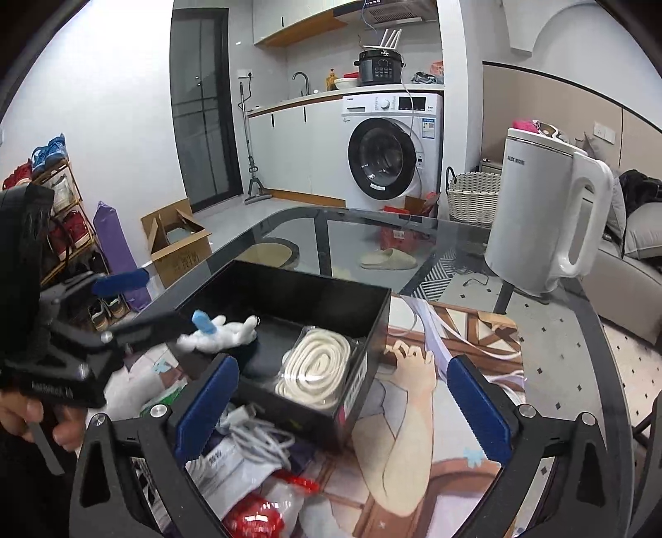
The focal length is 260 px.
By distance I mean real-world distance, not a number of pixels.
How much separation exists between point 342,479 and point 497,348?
20.0 centimetres

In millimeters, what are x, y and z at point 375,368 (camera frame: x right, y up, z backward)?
(29, -71, -213)

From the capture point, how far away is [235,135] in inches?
75.37

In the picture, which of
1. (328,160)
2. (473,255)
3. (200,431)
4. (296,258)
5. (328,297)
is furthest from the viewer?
(328,160)

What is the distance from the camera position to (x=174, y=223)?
1193 millimetres

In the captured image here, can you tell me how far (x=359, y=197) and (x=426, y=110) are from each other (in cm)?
71.0

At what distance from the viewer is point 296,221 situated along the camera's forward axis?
0.622 m

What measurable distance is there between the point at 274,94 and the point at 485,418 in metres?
2.843

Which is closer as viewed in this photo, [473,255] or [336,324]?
[336,324]

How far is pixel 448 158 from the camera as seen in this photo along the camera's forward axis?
111.8 centimetres

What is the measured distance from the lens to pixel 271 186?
2.211 m

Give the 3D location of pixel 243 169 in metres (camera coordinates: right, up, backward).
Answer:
(-0.965, 1.134, -2.136)

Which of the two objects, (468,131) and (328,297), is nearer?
(328,297)

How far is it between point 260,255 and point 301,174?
1607mm

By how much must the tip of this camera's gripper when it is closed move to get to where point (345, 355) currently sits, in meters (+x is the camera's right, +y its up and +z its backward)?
(0.001, -0.023, -0.087)

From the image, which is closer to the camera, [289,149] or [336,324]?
[336,324]

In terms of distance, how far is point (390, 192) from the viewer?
1311 millimetres

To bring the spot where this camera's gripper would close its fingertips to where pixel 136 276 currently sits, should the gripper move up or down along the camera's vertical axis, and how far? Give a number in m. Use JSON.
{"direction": "up", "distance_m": 0.046}

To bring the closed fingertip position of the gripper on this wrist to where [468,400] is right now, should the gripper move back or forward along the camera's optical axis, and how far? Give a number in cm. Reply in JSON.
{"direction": "back", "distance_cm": 4.6}

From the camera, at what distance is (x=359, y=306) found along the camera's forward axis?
22.6 centimetres

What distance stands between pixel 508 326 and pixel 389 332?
14.7cm

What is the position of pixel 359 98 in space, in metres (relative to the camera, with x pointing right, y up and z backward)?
(0.098, 1.091, -1.176)

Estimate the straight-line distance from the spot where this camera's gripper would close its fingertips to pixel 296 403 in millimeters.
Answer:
39

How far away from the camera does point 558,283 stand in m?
0.295

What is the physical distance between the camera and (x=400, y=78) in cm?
111.7

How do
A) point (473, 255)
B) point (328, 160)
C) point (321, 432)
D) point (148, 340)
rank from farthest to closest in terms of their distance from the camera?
point (328, 160)
point (473, 255)
point (321, 432)
point (148, 340)

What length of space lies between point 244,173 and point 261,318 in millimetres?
2364
